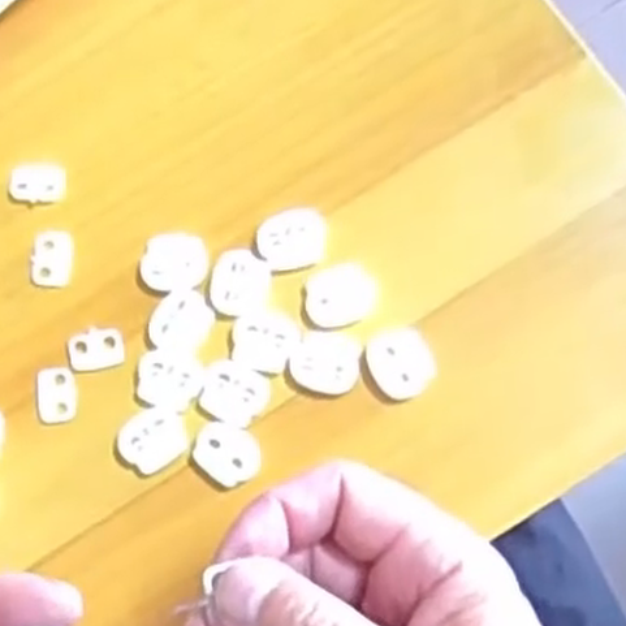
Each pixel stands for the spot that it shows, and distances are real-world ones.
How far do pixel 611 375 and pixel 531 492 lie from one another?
49 mm

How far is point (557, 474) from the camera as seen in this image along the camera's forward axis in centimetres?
34.8

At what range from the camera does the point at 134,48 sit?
1.290ft

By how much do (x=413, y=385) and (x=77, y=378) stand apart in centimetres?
11.6

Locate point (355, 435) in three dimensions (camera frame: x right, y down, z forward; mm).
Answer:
(14, 42, 353)

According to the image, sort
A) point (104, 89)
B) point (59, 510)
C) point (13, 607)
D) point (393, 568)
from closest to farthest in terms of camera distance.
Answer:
1. point (13, 607)
2. point (393, 568)
3. point (59, 510)
4. point (104, 89)

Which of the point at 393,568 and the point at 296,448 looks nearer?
the point at 393,568

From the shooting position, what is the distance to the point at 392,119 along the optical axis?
37.9 cm

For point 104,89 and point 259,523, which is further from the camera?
point 104,89

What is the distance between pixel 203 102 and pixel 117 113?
0.105 feet

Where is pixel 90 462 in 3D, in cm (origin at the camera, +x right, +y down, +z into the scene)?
(-7.7, 5.2, 35.3)

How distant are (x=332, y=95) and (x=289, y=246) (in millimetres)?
58

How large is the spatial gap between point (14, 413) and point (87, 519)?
0.151ft

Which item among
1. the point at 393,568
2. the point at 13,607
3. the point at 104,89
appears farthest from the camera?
the point at 104,89

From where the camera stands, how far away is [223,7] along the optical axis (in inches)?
15.61

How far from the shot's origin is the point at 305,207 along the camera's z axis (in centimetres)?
37.0

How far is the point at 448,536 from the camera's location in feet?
0.945

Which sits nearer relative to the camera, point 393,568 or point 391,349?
point 393,568

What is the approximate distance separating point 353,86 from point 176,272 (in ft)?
0.302

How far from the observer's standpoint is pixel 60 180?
38.0 centimetres

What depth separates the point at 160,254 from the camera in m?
0.367

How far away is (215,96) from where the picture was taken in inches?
15.22

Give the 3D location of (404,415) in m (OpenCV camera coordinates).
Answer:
(0.031, 0.035, 0.354)
